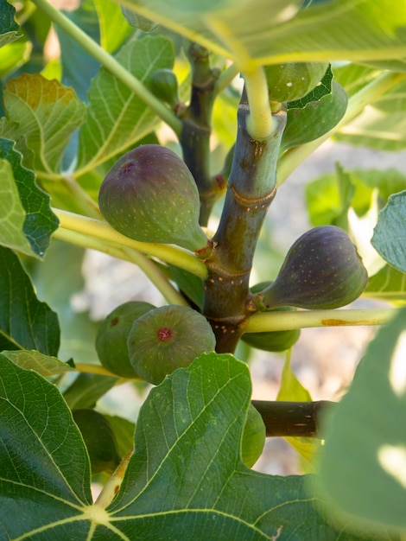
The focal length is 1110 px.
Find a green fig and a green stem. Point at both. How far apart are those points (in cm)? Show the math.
Green fig: at (153, 198), depth ≈ 43.8 cm
Green stem: at (239, 230), depth ≈ 46.0 cm
Offset in the image plane ≈ 3.7 cm
Depth offset = 46.0 - 43.8 = 2.2 cm
Distance = √(offset in the image plane² + depth offset²) = √(3.7² + 2.2²) = 4.3 cm
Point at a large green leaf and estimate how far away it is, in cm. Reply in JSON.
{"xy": [121, 104], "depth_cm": 58.4}
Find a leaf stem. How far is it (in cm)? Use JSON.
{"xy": [128, 243], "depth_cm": 47.0}
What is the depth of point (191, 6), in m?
0.307
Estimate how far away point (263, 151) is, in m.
0.431
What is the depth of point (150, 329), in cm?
45.7
